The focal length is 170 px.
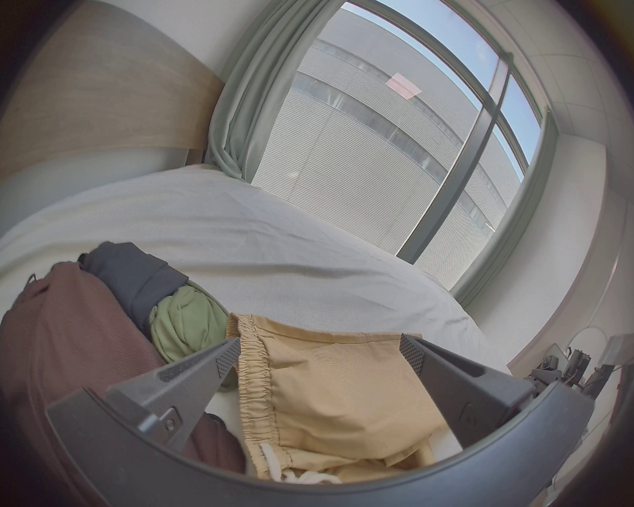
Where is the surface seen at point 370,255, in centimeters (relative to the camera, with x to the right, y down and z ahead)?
(28.5, 0.8, 87.8)

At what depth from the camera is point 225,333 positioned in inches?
6.71

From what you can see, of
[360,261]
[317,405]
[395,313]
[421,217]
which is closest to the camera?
[317,405]

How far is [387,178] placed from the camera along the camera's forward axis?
108.7 cm

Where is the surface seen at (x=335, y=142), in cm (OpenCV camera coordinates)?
(11.7, -69.7, 95.4)

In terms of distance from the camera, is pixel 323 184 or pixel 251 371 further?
pixel 323 184

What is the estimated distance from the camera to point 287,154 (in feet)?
3.159

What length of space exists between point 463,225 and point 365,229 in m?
0.902

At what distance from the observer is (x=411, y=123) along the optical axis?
2.990 feet

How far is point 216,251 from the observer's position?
1.059 ft

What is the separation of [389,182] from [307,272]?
3.338 ft

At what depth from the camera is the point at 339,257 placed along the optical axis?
2.041 feet

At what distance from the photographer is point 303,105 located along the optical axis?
0.827 meters

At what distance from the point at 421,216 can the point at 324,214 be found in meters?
0.791

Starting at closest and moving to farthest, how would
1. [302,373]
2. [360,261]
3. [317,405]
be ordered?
1. [317,405]
2. [302,373]
3. [360,261]

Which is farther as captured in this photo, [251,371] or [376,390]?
[376,390]

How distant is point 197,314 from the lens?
0.166 meters

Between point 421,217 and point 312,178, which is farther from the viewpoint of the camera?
point 421,217

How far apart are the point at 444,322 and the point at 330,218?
0.923 metres

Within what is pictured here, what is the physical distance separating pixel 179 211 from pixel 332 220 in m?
0.965

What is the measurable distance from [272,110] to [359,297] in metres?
0.989

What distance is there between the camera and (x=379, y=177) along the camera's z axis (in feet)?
3.545

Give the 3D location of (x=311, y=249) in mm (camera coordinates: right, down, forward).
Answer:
(-16, -13, 561)
